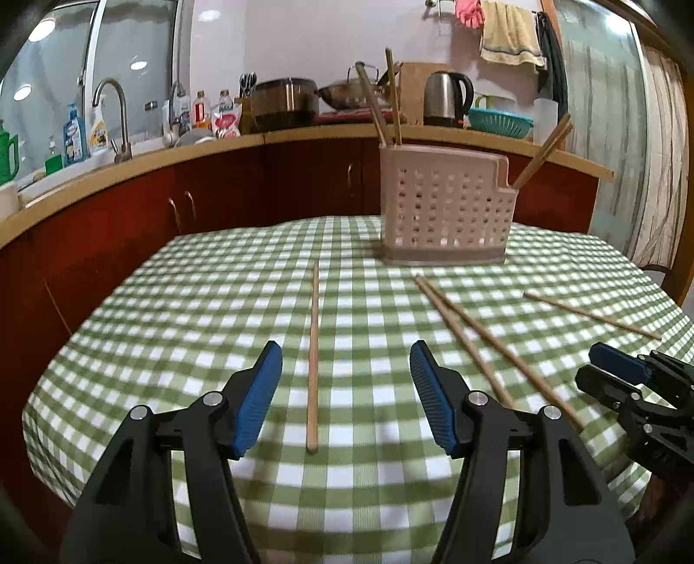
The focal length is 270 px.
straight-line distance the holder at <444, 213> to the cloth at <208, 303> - 29 cm
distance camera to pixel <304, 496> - 11 cm
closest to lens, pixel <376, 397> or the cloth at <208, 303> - Pixel <376, 397>
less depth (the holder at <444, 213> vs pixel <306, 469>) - Pixel <306, 469>
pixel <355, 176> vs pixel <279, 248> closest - Pixel <279, 248>
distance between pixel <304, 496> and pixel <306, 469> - 2 cm
